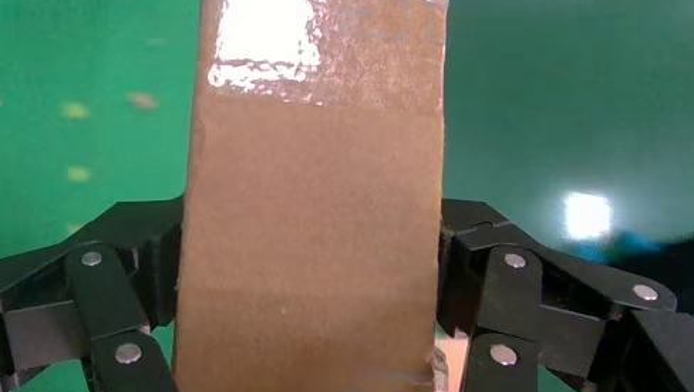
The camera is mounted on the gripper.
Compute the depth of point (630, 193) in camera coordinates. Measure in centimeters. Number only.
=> 72.1
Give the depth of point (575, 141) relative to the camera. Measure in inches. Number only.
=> 27.9
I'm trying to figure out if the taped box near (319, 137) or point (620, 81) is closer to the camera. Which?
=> taped box near (319, 137)
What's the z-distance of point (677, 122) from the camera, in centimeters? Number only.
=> 75.8
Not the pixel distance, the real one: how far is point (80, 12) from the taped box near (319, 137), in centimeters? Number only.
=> 49.2
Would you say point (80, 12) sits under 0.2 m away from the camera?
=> no
